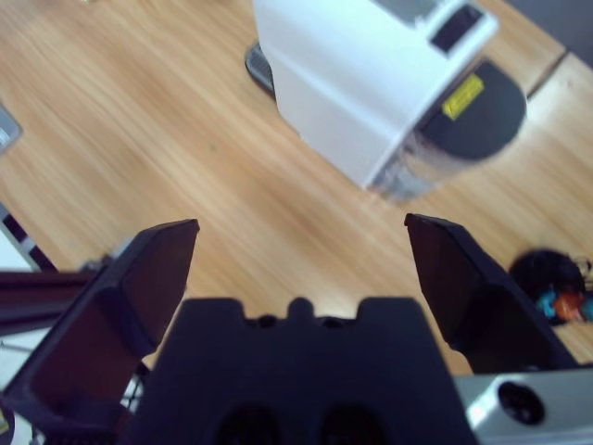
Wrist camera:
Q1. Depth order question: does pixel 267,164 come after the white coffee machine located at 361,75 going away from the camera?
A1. yep

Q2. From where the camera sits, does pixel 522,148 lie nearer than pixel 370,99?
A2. nope

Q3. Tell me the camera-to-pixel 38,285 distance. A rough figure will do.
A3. Estimated at 0.23m.

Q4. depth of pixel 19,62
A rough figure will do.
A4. Roughly 0.43m.

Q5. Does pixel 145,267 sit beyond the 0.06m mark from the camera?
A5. yep

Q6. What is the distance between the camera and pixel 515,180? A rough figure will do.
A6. Somewhere near 0.40m.

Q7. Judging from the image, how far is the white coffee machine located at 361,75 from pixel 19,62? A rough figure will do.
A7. They're about 0.58m apart.

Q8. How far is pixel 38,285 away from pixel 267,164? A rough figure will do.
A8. It comes to 0.29m.

